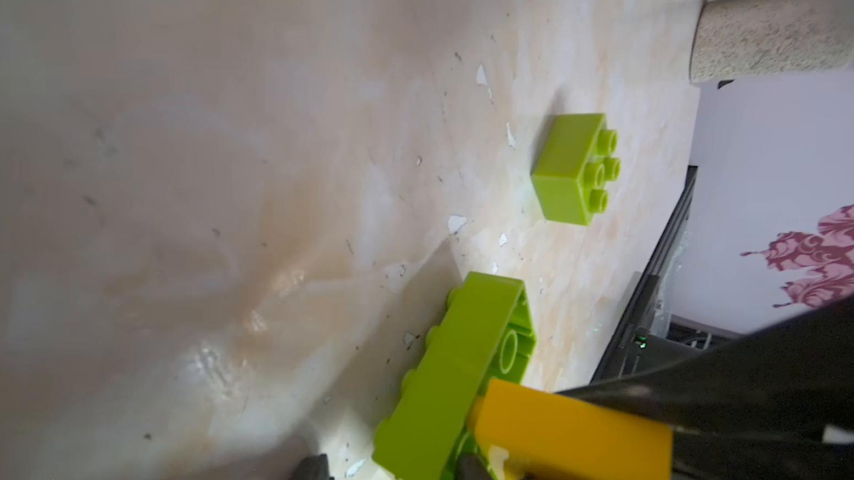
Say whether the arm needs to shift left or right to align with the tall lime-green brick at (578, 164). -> Pretty sure it's right.
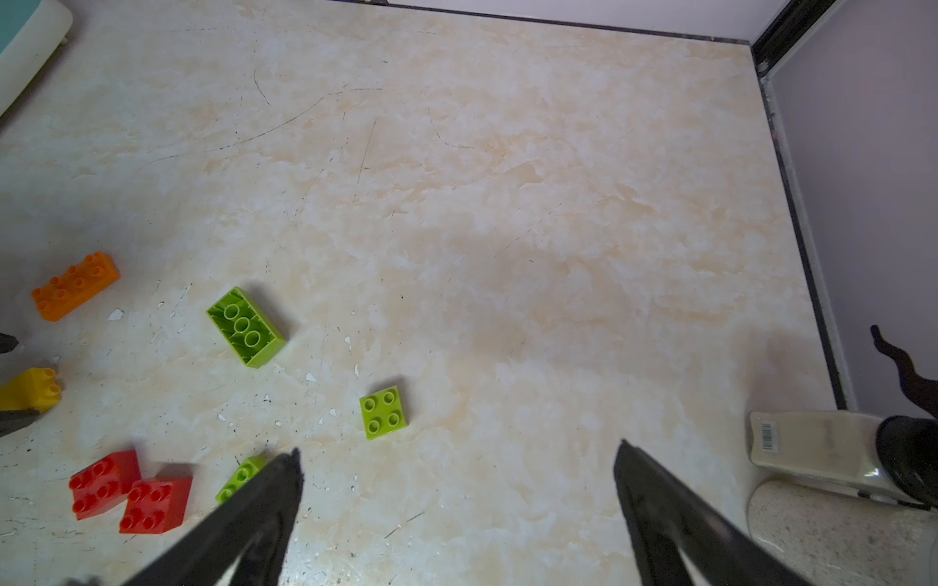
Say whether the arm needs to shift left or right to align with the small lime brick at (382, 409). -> Pretty sure it's left.
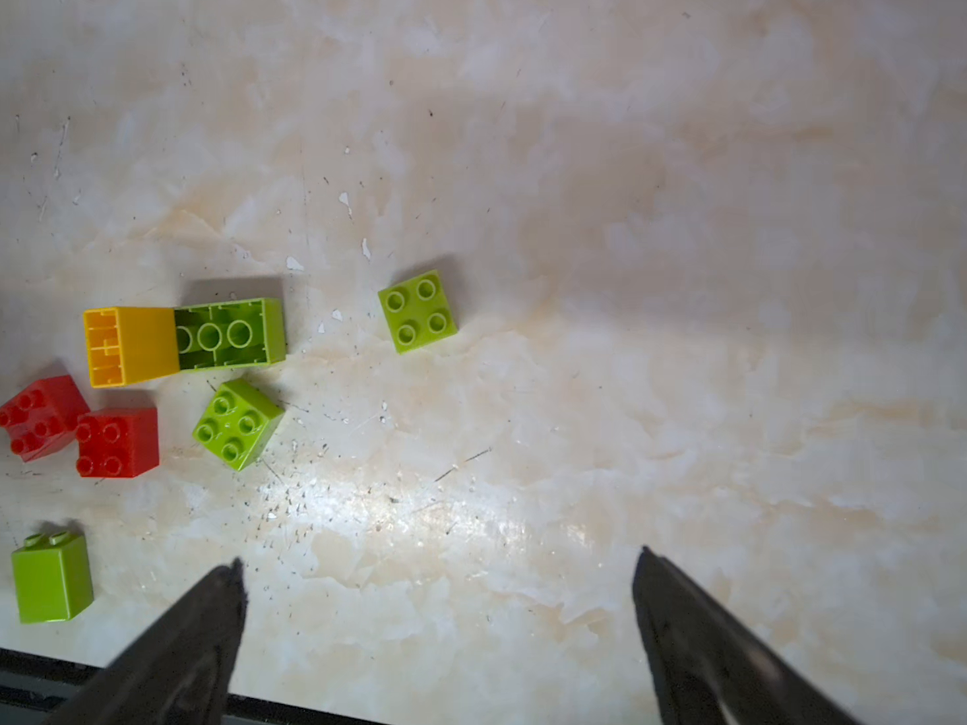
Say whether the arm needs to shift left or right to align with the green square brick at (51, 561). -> Pretty sure it's left.
